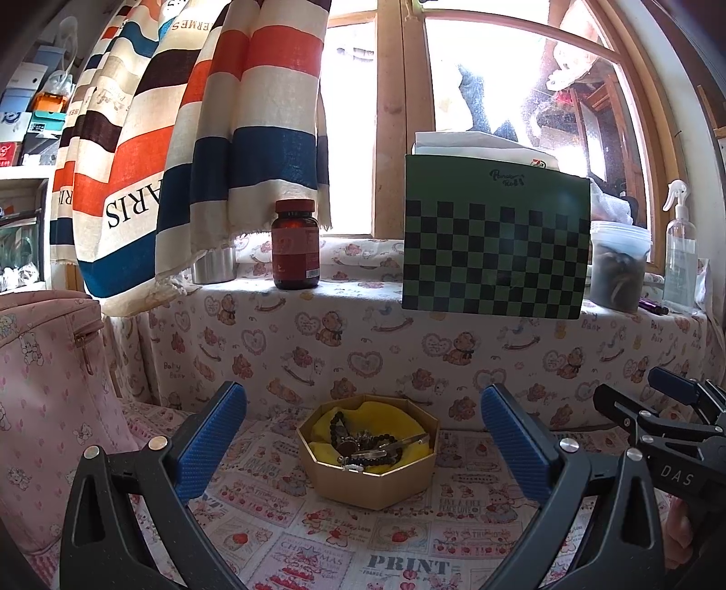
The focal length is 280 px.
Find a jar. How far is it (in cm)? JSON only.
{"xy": [296, 230], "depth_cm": 29.2}
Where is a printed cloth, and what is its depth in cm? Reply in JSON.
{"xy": [341, 339], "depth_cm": 28.2}
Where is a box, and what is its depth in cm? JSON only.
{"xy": [366, 490], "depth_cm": 17.0}
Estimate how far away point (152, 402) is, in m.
0.382
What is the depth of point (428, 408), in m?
0.282
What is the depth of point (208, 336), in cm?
32.3
